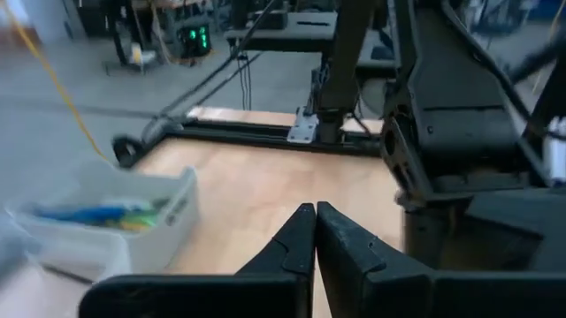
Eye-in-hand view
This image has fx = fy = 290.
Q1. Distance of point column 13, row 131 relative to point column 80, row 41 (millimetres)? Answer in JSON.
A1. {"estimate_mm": 3681}

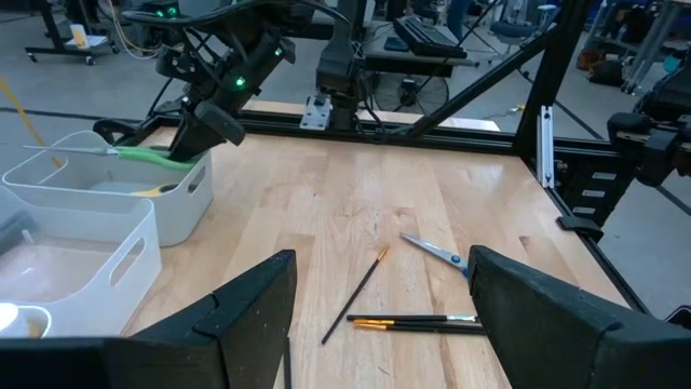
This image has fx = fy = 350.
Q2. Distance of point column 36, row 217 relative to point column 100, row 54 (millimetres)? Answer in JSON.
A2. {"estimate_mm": 4419}

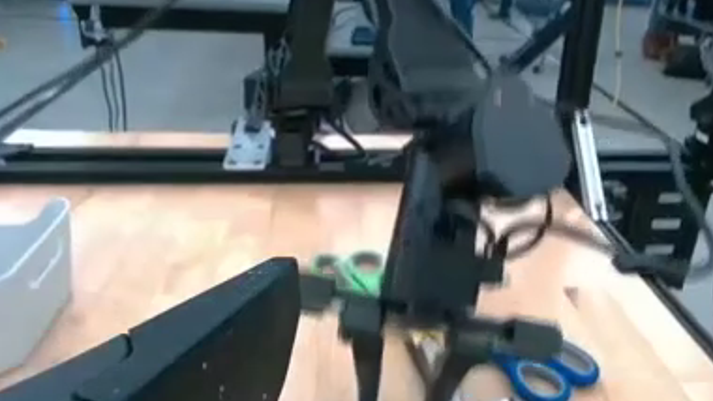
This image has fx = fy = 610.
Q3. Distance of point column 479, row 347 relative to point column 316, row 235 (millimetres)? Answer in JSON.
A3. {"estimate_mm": 324}

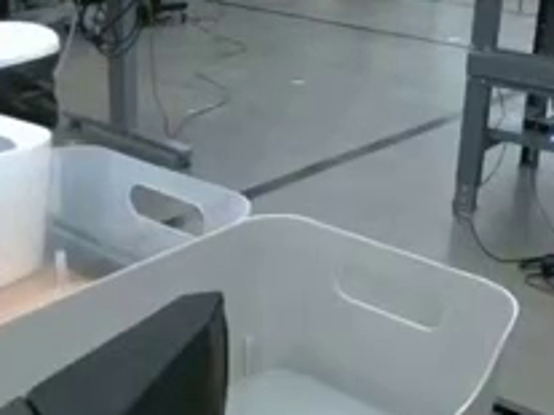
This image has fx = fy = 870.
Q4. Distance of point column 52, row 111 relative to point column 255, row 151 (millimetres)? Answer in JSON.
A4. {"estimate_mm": 1127}

